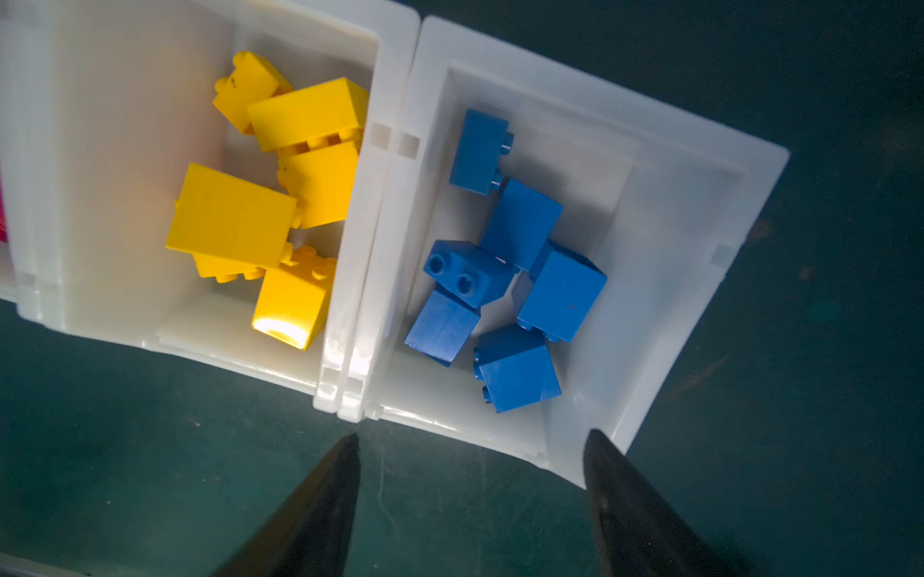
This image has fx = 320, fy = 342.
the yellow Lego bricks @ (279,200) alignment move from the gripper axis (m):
0.079 left, 0.048 up
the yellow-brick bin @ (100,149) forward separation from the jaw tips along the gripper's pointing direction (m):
0.068
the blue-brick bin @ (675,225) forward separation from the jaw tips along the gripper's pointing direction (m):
0.061
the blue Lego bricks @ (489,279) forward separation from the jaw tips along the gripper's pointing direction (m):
0.074
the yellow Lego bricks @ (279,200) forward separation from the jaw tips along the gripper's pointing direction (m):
0.080
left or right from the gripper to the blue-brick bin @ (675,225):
right
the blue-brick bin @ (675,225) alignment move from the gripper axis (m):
0.087 right, 0.043 up
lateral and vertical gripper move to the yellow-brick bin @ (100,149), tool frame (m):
0.136 left, 0.070 up
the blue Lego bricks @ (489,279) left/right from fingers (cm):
1.5 right
